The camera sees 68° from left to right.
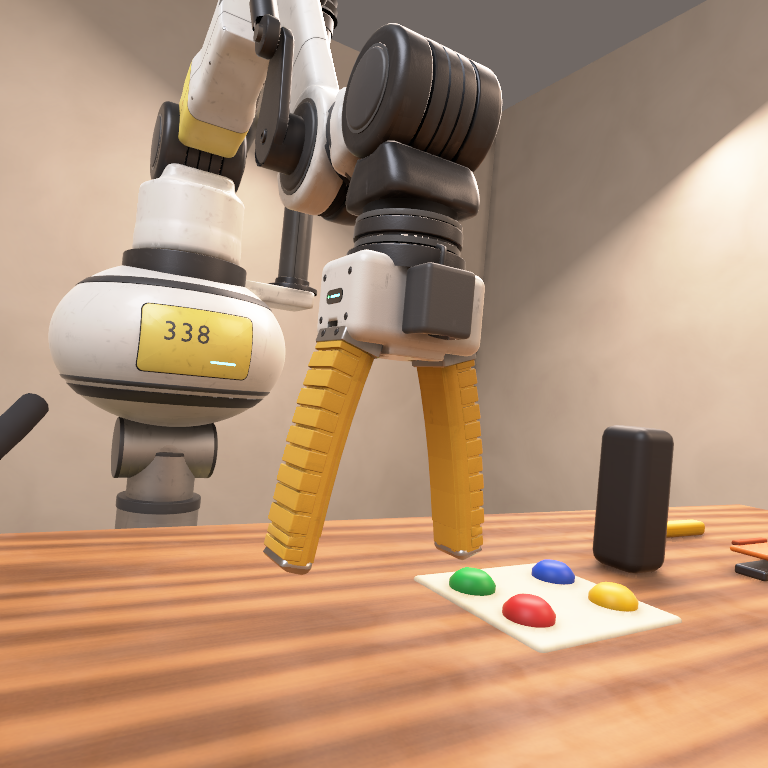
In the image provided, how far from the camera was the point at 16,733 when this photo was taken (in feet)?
0.742

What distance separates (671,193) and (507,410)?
125.9 centimetres

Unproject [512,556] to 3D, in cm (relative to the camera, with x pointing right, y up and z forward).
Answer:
(12.6, -16.9, 56.1)

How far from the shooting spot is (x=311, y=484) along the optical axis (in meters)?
0.290

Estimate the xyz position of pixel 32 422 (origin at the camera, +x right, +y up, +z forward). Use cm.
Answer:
(-23.7, -2.6, 38.6)

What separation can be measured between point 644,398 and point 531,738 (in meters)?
2.319

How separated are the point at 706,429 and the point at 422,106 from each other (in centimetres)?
218.7

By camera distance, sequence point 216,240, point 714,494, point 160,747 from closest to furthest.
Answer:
point 160,747 → point 216,240 → point 714,494

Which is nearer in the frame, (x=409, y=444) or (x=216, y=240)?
(x=216, y=240)

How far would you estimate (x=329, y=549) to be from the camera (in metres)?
0.526

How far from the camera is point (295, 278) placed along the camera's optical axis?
0.978 meters

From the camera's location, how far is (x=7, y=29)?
208.0 centimetres

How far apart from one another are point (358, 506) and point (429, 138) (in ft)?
8.868

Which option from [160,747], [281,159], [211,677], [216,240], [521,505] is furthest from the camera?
[521,505]

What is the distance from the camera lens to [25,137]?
6.953 feet

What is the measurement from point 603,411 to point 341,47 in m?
2.124

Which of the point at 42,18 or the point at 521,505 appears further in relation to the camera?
the point at 521,505

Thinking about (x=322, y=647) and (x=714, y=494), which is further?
(x=714, y=494)

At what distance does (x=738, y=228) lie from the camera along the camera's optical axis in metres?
2.082

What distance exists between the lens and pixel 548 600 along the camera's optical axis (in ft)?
1.414

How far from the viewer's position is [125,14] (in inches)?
89.71

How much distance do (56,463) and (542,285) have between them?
7.597ft

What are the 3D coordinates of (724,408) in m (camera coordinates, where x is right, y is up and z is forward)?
(1.233, -0.089, 2.068)
